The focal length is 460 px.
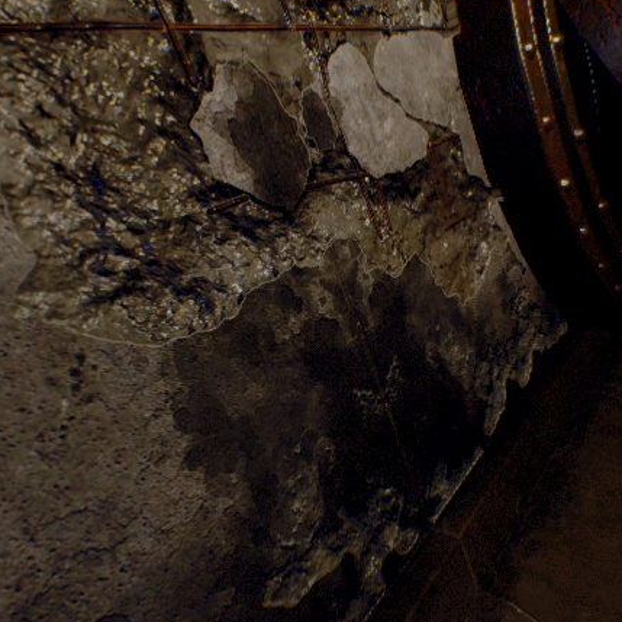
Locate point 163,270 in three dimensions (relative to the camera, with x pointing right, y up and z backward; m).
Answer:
(-0.28, 0.08, -0.95)

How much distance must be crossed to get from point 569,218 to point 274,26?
1.33 meters

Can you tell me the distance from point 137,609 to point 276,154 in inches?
38.9

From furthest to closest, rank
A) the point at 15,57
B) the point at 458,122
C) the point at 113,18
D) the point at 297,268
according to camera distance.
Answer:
the point at 458,122
the point at 297,268
the point at 113,18
the point at 15,57

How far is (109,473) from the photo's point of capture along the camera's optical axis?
856 mm

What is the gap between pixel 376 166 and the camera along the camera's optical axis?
1398mm

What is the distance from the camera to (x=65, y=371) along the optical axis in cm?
83

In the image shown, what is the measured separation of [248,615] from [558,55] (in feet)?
6.71

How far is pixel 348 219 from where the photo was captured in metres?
1.30

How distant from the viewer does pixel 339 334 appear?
125cm

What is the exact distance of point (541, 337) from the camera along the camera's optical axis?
7.01ft

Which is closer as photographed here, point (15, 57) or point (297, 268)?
point (15, 57)

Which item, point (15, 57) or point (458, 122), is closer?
point (15, 57)

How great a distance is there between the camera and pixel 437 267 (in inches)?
62.2

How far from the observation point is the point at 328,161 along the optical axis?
1266 millimetres

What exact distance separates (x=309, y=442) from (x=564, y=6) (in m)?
1.82

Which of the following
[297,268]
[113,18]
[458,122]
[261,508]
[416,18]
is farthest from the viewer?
[458,122]

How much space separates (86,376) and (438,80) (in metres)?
1.50

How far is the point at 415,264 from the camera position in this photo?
1496 mm

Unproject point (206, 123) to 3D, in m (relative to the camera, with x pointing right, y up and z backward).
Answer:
(-0.21, 0.39, -1.03)

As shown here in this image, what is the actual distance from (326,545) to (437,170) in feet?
4.12

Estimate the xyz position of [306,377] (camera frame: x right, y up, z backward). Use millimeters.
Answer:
(-5, -169, -1161)

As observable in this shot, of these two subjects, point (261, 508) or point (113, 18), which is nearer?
point (113, 18)
